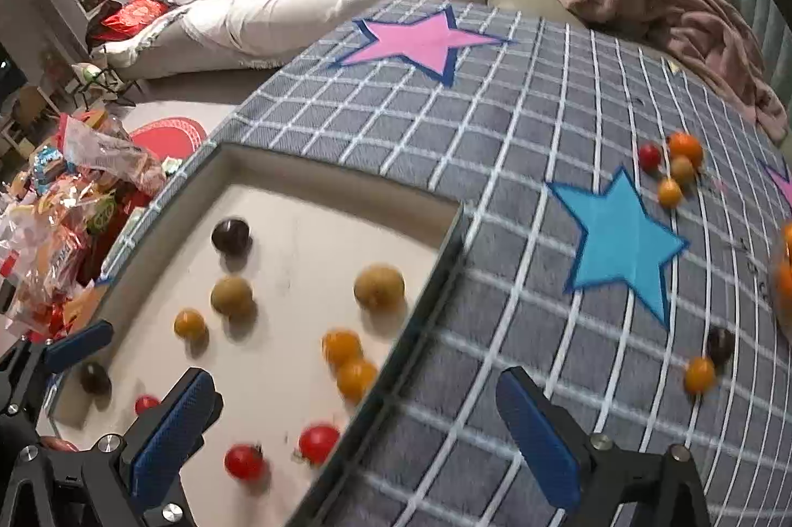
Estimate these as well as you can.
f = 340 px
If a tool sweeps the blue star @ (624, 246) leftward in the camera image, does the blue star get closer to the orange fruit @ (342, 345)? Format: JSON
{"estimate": "yes"}
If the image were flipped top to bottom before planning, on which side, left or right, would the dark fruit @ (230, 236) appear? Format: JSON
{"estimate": "left"}
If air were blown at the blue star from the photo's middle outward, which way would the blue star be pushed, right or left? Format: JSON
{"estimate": "right"}
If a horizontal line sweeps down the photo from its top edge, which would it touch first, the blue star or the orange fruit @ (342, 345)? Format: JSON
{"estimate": "the blue star"}
